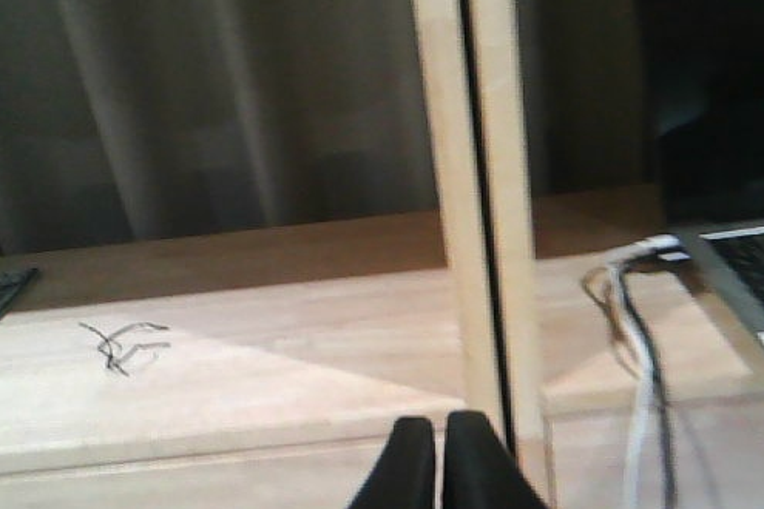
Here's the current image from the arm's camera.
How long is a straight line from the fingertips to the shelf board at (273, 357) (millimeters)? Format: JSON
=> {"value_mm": 379}
